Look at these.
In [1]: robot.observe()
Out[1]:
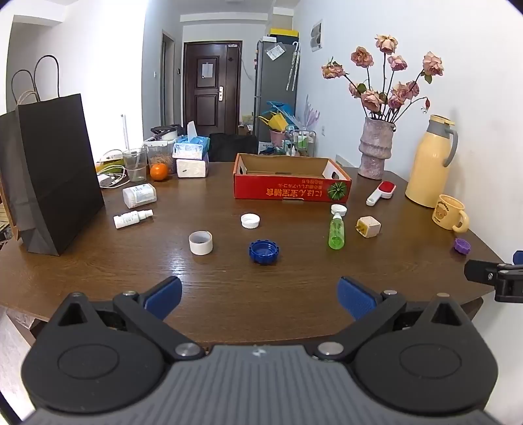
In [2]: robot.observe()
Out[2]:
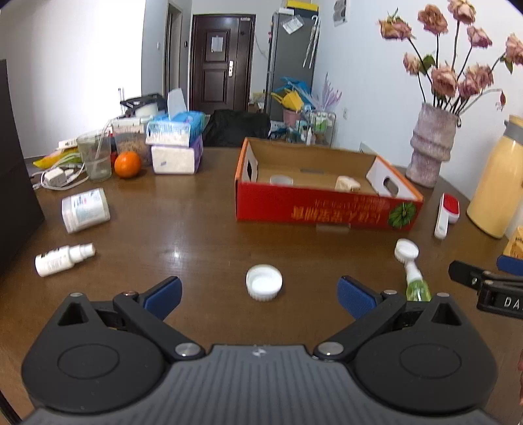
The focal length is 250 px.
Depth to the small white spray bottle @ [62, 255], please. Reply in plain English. In camera coordinates, the small white spray bottle @ [62, 255] has a depth of 0.244m.
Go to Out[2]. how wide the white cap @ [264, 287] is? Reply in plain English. The width across the white cap @ [264, 287] works out to 0.042m.
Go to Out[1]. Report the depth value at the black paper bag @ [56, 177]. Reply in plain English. In camera coordinates, the black paper bag @ [56, 177] has a depth of 0.383m.
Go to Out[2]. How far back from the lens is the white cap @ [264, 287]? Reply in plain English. The white cap @ [264, 287] has a depth from the camera of 0.264m.
